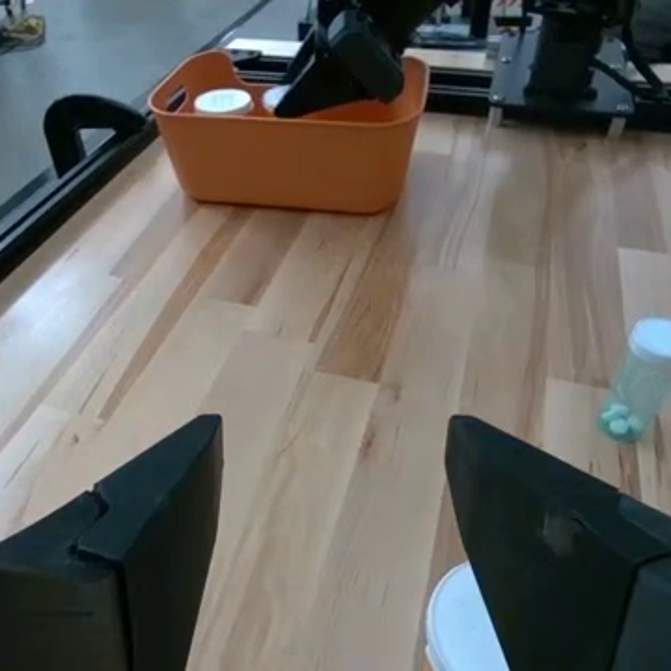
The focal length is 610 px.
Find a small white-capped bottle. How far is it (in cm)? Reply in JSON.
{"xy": [662, 343], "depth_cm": 26.3}
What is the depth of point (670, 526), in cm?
6.6
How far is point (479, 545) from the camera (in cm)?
9.2
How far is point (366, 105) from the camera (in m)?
0.50
